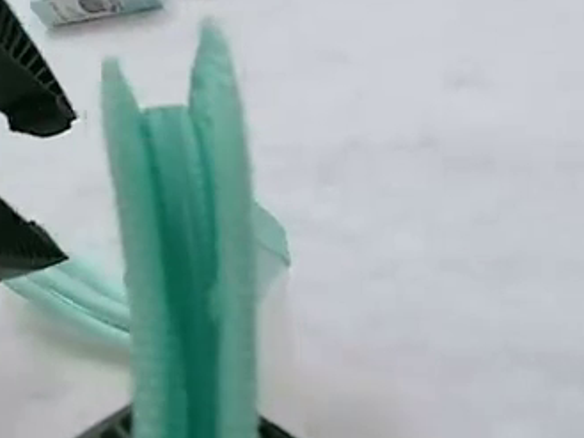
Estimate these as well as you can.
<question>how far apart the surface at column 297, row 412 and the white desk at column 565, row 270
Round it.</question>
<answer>Straight line: 8 centimetres.</answer>
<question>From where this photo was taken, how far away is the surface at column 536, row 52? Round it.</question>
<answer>It's roughly 26 centimetres from the lens.</answer>
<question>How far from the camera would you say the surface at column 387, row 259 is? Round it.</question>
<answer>The depth is 24 centimetres.</answer>
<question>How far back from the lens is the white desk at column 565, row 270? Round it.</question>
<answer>The camera is 22 centimetres from the white desk at column 565, row 270.</answer>
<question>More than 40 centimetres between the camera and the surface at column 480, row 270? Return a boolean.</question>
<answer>false</answer>
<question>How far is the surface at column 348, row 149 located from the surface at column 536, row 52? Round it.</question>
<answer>About 6 centimetres, straight-line.</answer>
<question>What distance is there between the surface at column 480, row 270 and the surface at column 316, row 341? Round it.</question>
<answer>Straight line: 5 centimetres.</answer>
